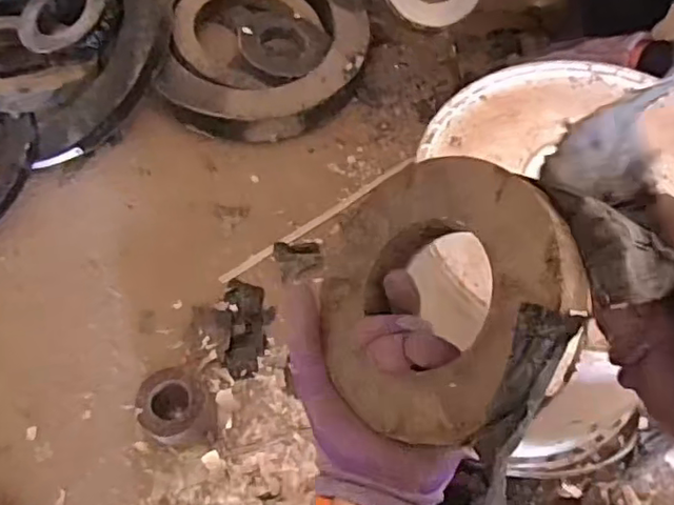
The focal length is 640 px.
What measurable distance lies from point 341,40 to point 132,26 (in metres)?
0.342

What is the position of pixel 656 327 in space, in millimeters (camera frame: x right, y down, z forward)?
(161, 38, 322)

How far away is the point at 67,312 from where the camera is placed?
3.092 feet

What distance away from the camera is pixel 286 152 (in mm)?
1054

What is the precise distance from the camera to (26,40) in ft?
3.384

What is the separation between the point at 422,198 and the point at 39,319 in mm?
765

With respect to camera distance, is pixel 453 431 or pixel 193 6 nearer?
pixel 453 431

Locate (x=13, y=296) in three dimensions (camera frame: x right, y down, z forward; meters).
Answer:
(-0.480, 0.065, 0.949)

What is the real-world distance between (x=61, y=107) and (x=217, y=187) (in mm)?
275

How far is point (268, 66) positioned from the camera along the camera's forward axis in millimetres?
1077

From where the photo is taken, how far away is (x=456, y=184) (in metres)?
0.337

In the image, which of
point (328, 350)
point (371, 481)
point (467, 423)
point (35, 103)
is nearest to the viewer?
point (467, 423)

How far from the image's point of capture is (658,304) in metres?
0.322

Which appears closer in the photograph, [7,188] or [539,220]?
[539,220]

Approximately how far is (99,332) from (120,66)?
420 millimetres

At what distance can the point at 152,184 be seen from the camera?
1040 millimetres

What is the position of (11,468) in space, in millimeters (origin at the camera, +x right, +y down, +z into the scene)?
(-424, 281, 832)

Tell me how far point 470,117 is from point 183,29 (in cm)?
64.7

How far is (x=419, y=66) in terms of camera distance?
1120mm

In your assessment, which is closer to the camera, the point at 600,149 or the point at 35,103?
the point at 600,149

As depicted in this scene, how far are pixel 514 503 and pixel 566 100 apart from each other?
47.3 centimetres

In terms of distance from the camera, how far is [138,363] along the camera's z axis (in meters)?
0.898

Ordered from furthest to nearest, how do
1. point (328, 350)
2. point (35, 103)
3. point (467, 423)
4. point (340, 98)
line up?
point (340, 98)
point (35, 103)
point (328, 350)
point (467, 423)
